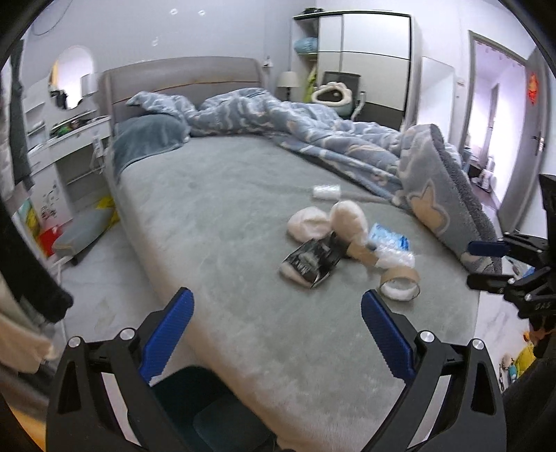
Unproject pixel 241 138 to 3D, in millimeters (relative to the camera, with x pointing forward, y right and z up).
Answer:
(946, -165, 440)

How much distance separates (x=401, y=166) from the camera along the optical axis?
427 mm

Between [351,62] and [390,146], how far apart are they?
194.1cm

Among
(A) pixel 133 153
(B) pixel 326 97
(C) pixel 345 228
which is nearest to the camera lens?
(C) pixel 345 228

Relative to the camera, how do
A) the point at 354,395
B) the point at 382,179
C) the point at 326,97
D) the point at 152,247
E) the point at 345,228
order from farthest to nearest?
the point at 326,97 → the point at 382,179 → the point at 152,247 → the point at 345,228 → the point at 354,395

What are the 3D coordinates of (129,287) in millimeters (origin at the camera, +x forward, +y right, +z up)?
(743, -637, -247)

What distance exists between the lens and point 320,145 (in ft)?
2.141

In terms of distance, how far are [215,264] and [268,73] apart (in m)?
2.468

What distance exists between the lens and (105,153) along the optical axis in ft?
3.325

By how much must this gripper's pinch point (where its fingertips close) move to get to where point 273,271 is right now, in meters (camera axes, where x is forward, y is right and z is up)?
(0.162, -0.004, -0.022)

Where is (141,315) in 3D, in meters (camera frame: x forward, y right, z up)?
(0.649, -0.515, -0.325)

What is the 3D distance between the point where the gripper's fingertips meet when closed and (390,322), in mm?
73

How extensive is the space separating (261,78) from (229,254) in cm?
219.2

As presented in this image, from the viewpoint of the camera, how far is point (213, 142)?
88.3cm

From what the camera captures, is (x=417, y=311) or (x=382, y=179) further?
(x=382, y=179)

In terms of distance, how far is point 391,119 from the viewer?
1.706 metres

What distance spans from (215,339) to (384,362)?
20.3 cm

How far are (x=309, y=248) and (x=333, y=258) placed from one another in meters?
0.037

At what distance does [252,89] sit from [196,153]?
1.219 metres

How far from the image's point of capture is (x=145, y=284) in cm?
76.6

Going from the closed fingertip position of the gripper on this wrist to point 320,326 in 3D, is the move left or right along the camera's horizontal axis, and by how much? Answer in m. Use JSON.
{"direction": "right", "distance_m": 0.050}

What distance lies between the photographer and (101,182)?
1.260 metres

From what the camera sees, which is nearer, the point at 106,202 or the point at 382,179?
the point at 382,179

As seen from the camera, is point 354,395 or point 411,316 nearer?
point 354,395

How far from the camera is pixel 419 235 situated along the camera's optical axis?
0.357 metres

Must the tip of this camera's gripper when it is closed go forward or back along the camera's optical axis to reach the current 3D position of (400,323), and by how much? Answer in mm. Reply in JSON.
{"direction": "back", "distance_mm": 57}

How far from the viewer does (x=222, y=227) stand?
374 mm
